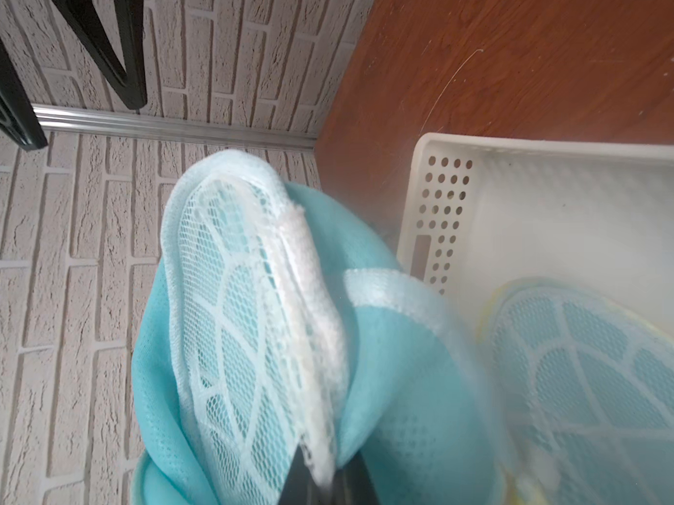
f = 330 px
How far does the spot at pixel (127, 444) lie from the point of view of this shot? Measure in mm.

470 mm

Between the spot at pixel (326, 41) and the spot at pixel (179, 348), what's the distance? Measure in mm.

605 mm

Out of the spot at pixel (342, 154) and the spot at pixel (89, 432), which is closer in?

the spot at pixel (89, 432)

Along the viewing direction, how far away is the spot at pixel (39, 283)? Measure in mm.

512 mm

